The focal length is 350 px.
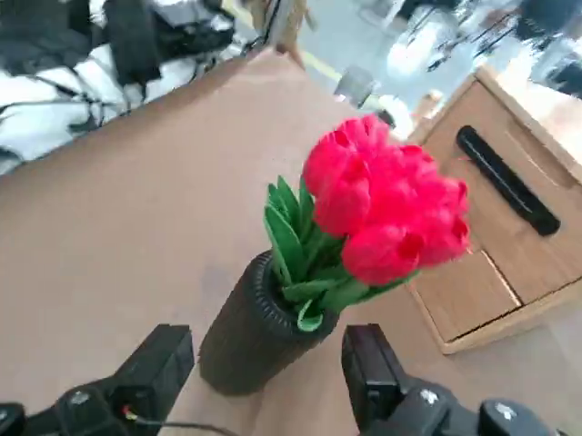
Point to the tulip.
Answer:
[386, 208]

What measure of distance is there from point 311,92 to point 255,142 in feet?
1.035

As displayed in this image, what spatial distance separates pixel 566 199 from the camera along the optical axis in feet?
1.417

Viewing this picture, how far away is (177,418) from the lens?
1.253ft

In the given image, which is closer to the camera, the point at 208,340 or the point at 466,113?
the point at 208,340

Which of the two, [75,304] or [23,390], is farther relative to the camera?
[75,304]

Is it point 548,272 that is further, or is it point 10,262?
point 548,272

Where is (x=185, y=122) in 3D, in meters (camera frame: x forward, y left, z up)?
(0.675, 0.207, 0.192)

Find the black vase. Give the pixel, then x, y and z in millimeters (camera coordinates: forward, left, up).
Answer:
[253,331], at (295, 34, -93)

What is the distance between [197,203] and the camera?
22.43 inches

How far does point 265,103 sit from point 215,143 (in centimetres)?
21.4

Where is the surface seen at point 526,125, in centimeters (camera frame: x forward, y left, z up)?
(46.6, -31.2, 12.9)

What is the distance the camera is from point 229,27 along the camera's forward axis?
0.903 m

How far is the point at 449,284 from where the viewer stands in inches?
22.70

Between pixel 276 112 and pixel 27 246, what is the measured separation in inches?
22.17

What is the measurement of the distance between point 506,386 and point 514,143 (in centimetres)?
41.7

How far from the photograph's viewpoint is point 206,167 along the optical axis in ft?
2.055

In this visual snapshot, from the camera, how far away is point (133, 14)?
2.310 ft

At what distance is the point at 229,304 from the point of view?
32.8 cm
